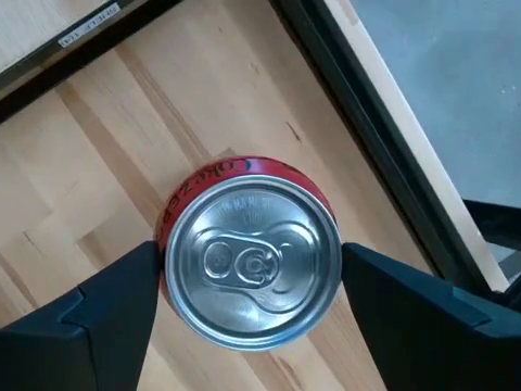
From where the fingers are now, what move reaches the can? Give all three directions. Give it in centimetres.
0.4 centimetres left, 0.7 centimetres up and 0.1 centimetres forward
